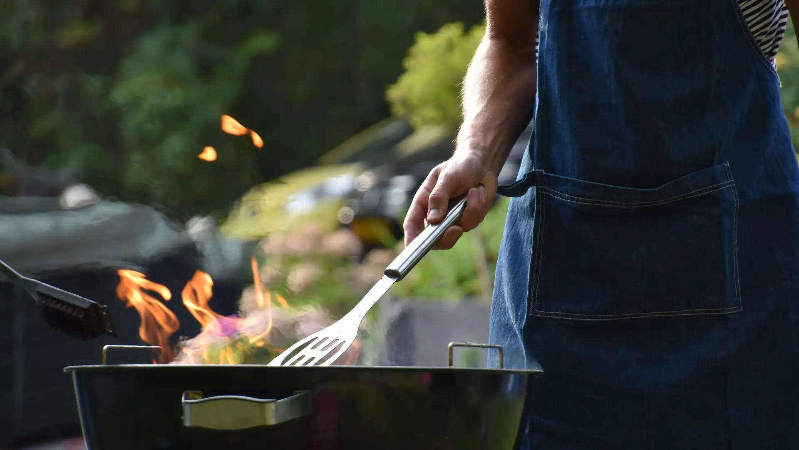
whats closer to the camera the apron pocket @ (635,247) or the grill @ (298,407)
the grill
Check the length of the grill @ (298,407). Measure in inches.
19.6 in
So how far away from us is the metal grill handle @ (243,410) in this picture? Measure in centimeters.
141.8 cm
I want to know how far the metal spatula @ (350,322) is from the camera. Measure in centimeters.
164.5 cm
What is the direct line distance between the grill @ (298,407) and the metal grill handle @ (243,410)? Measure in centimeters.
6.3 cm
